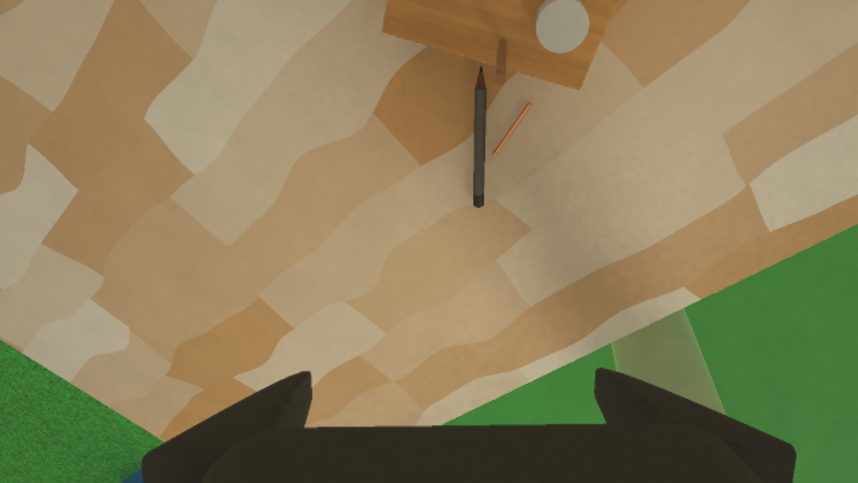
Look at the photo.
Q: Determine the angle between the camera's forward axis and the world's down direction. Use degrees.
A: 35 deg.
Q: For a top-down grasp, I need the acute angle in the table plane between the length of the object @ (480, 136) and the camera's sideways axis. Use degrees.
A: 88 deg.
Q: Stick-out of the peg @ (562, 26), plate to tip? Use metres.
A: 0.013 metres.
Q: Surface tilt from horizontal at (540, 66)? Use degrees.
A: 0 deg.
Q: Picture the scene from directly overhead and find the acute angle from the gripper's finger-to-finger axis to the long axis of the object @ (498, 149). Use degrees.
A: 61 deg.
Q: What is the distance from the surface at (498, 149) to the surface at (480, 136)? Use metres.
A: 0.017 metres.
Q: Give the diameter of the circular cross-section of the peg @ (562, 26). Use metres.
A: 0.026 metres.
